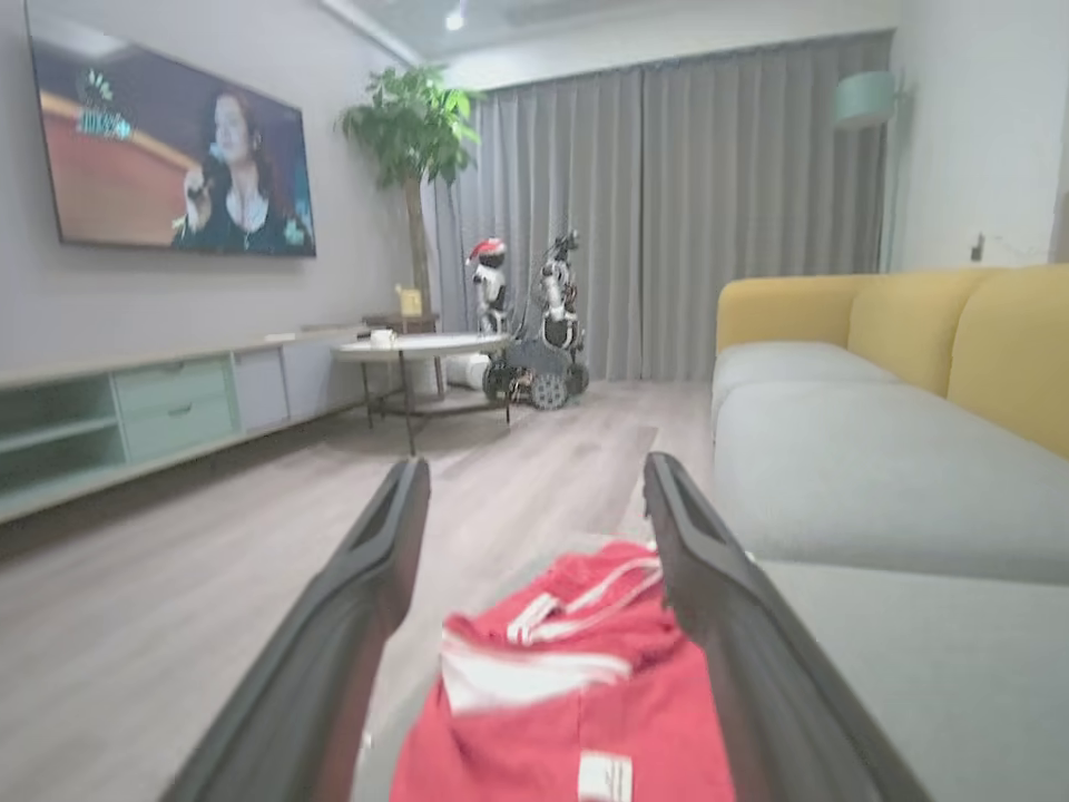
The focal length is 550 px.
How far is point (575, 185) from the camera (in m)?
3.789
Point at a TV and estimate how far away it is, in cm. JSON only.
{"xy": [177, 159], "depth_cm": 204.6}
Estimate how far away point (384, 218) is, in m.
3.481
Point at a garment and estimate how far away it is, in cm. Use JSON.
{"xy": [568, 716], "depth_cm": 34.2}
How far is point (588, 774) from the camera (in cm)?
31.0
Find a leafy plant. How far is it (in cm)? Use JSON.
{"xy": [410, 126], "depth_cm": 317.4}
